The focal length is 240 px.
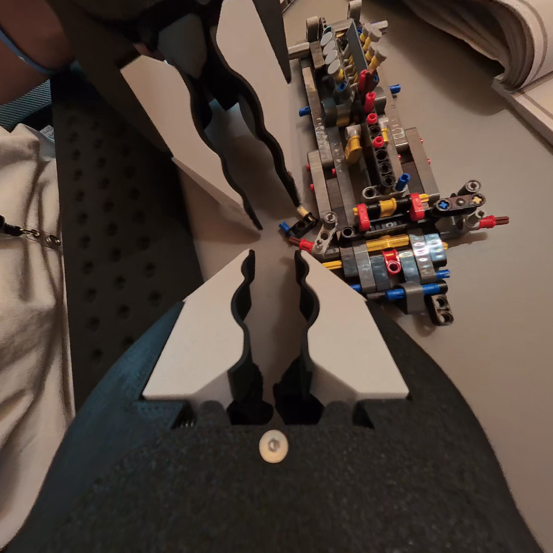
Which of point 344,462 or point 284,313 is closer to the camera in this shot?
point 344,462

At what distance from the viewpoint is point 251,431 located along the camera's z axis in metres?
0.052

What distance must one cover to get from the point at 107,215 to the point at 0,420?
0.144 metres

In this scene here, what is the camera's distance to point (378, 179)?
0.434ft

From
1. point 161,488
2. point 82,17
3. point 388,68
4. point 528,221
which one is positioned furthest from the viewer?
point 388,68

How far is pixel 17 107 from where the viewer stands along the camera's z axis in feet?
1.031

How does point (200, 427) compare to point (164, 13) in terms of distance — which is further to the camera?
point (164, 13)

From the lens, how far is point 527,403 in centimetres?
11.8

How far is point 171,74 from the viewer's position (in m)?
0.120

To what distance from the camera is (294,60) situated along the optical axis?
0.674ft

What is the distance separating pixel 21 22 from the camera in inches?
7.22

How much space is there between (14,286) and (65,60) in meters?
0.213

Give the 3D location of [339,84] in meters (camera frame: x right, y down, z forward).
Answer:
(0.039, -0.119, 0.152)

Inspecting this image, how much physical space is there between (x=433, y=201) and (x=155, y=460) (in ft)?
0.574

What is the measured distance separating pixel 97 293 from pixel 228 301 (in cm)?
12.8

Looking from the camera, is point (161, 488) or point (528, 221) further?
point (528, 221)

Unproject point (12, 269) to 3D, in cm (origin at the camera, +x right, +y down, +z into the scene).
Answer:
(-17.0, -0.4, 15.8)

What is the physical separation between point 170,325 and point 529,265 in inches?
7.16

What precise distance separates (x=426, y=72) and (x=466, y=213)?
0.120 meters

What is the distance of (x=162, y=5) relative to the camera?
0.358 ft

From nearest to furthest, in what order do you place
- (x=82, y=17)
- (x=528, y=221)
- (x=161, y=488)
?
(x=161, y=488) → (x=82, y=17) → (x=528, y=221)

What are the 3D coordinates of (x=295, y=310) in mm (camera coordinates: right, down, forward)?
(12, 22, 155)

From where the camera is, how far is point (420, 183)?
149mm
